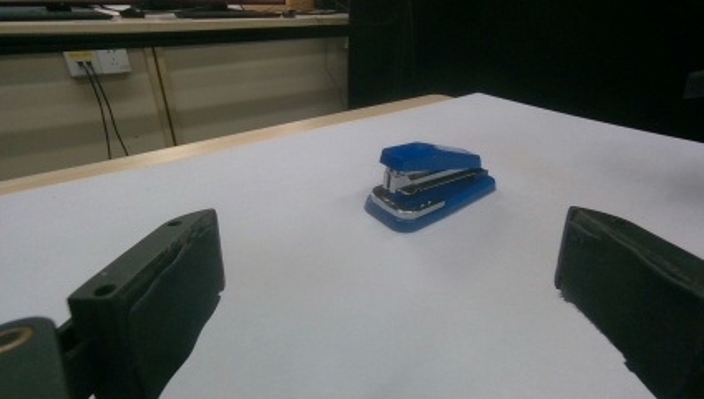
### How broad is the stapler at (435,178)?
A. 3 inches B. 6 inches C. 1 inch
A

### What is the depth value of the stapler at (435,178)?
A. 8 inches B. 20 inches C. 13 inches
C

### Along its longest axis, how long is the stapler at (435,178)?
A. 5 inches B. 3 inches C. 9 inches D. 6 inches
A

